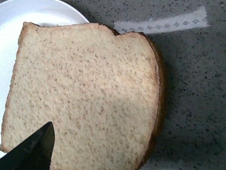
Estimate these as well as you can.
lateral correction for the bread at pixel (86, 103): left
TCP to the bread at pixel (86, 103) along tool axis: 0.05 m
